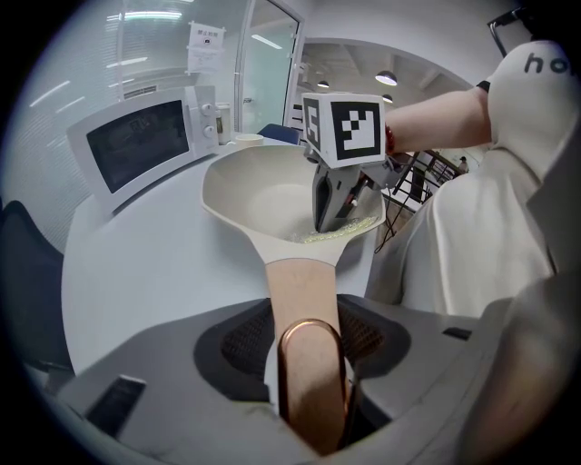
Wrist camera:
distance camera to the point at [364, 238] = 0.244 meters.
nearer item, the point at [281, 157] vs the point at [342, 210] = The point at [342, 210].
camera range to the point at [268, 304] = 0.094 meters.
